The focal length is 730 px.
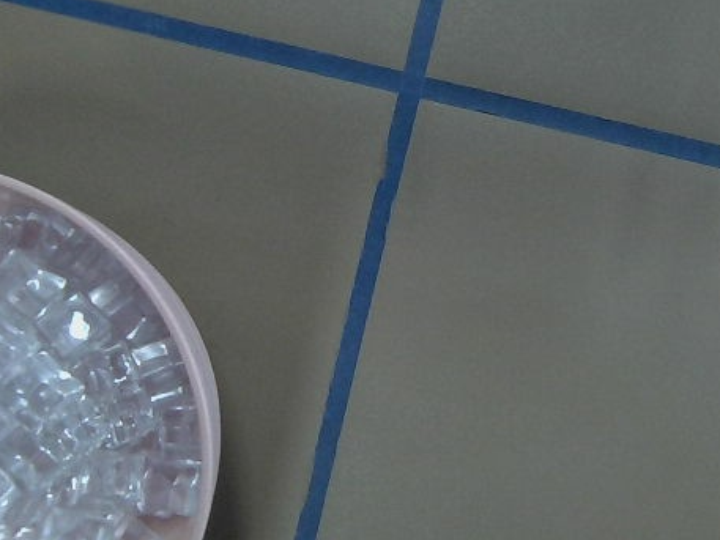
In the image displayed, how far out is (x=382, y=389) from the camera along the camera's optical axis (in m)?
0.343

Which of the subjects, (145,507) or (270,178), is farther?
(270,178)

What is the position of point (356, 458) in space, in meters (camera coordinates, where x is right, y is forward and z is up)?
(-0.001, 0.346, -0.090)

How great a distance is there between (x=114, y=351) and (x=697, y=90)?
0.277 meters

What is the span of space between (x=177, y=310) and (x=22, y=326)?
69 mm

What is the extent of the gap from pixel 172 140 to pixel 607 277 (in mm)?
212

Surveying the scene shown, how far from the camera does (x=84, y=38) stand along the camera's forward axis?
1.145 feet

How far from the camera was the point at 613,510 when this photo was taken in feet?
1.101

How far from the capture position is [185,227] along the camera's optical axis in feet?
1.143

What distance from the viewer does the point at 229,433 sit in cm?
35.2

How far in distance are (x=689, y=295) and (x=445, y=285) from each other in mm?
114

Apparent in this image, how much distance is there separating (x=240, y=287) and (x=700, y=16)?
0.245 m

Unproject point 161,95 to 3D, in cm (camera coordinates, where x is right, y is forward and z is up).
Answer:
(-9.1, 34.7, 8.1)

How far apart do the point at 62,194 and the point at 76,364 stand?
0.315 feet

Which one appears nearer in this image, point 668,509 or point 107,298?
point 107,298

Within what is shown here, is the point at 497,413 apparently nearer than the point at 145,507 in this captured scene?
No

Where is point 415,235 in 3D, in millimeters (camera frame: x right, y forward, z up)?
(26, 339, 16)

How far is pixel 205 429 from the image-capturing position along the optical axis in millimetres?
254

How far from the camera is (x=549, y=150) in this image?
1.086 feet

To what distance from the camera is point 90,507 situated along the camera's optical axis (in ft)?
0.992

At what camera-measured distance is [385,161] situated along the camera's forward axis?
1.111 ft
